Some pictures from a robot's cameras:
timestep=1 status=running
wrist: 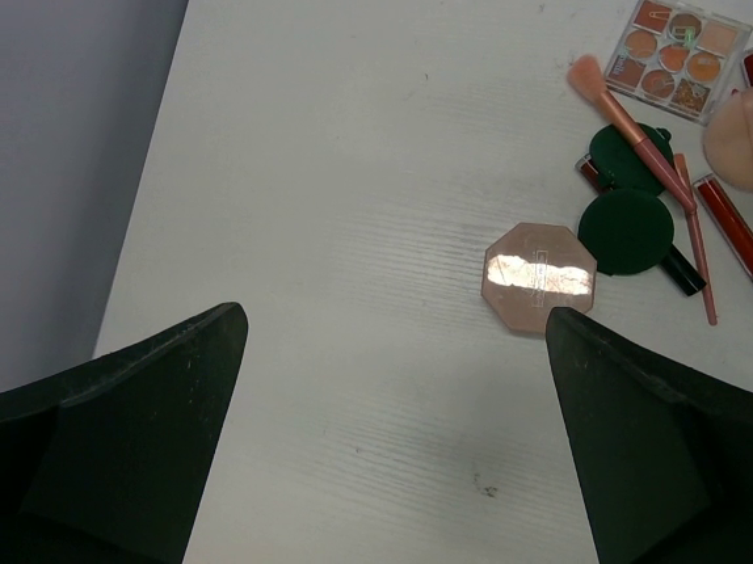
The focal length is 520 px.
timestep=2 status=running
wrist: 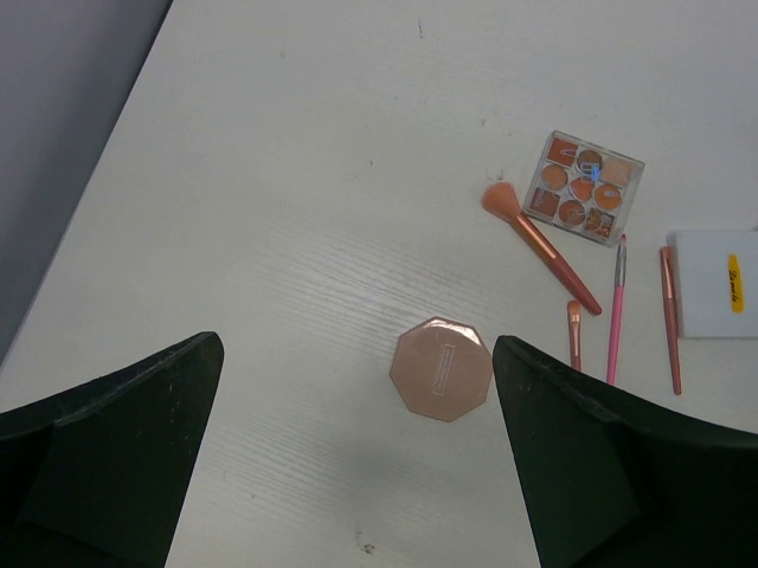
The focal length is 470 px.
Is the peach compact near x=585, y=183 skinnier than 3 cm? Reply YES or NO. NO
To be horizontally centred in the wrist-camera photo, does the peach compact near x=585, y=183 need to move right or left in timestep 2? left
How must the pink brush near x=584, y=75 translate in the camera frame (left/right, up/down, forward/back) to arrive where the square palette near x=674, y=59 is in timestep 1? 5.7 cm right; 1.0 cm up; 0.2 cm back
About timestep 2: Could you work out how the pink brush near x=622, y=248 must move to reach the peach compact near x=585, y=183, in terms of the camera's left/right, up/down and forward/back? 2.5 cm left; 4.6 cm up; 0.3 cm forward
